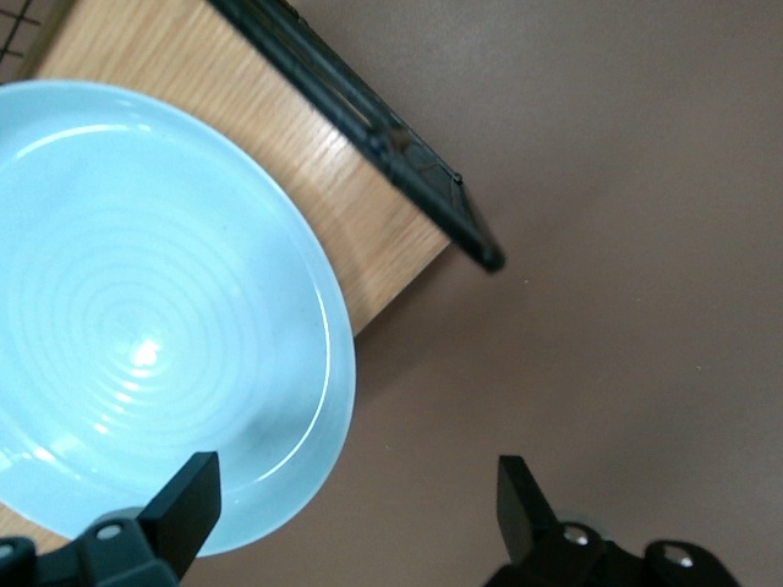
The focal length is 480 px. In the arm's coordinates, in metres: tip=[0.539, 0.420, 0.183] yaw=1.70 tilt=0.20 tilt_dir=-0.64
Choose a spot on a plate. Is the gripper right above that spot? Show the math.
Plate: at (147, 319)
Going straight down, the gripper lands at: (413, 310)
Error right in the picture ≈ -0.091 m
Error up in the picture ≈ 0.043 m
Picture right, in the arm's axes = (cos(yaw), sin(yaw)) = (cos(1.70), sin(1.70)) = (-0.129, 0.992)
Picture up, in the arm's axes = (-sin(yaw), cos(yaw)) = (-0.992, -0.129)
Move = error right × picture right + error up × picture up = -0.091 × (-0.129, 0.992) + 0.043 × (-0.992, -0.129) = (-0.031, -0.096) m
Target = tip + move = (0.539, 0.420) + (-0.031, -0.096) = (0.508, 0.324) m
Length of the move = √((-0.031)² + (-0.096)²) = 0.101 m
Lined up (within 0.02 m)? 0.101 ≥ 0.02, so no
